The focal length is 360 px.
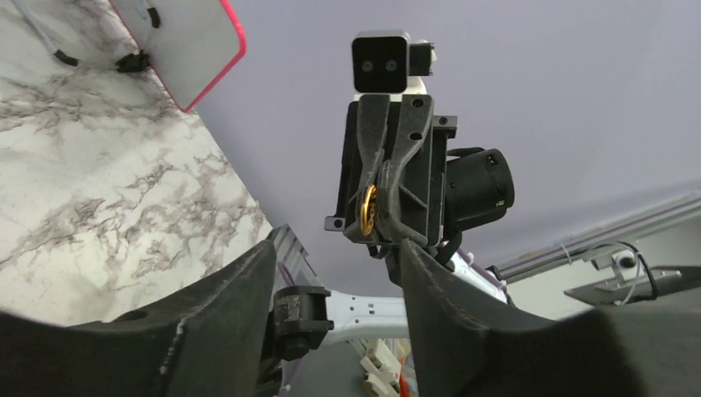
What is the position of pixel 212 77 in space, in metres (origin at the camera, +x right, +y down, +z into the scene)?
(-0.183, -0.162, 0.459)

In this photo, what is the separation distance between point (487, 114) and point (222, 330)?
2.151 ft

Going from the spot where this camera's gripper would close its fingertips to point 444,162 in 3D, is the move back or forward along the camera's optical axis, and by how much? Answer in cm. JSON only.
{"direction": "forward", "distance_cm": 10.5}

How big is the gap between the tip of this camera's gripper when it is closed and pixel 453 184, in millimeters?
182

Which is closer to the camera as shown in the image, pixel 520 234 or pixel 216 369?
pixel 216 369

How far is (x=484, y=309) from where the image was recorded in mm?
77

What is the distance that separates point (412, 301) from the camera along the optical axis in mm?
119

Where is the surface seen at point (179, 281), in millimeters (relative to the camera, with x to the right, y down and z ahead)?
(-235, 106, 479)

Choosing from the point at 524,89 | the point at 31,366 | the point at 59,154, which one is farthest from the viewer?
the point at 524,89

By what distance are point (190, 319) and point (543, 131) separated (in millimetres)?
708

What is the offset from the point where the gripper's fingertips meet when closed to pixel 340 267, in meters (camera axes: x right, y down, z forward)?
(-0.023, 0.132, 0.686)

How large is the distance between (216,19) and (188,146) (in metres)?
0.29

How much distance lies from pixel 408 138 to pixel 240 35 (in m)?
0.25

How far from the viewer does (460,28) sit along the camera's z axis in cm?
59.7

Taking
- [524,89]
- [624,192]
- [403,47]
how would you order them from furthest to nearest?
1. [624,192]
2. [524,89]
3. [403,47]

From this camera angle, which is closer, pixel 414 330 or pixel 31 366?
pixel 31 366

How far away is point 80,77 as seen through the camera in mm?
466

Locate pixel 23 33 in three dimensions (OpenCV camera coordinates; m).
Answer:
(-0.389, -0.200, 0.419)

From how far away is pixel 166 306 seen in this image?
80 millimetres

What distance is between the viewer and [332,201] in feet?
2.51

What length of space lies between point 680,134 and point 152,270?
87.0 cm

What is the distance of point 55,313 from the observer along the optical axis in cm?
33.3

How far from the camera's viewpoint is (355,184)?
243 mm

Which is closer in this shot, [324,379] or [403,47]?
[403,47]

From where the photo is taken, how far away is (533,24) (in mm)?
579

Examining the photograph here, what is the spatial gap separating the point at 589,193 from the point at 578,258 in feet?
0.42

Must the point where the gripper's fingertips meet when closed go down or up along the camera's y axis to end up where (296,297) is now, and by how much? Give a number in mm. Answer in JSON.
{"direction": "down", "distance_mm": 108}
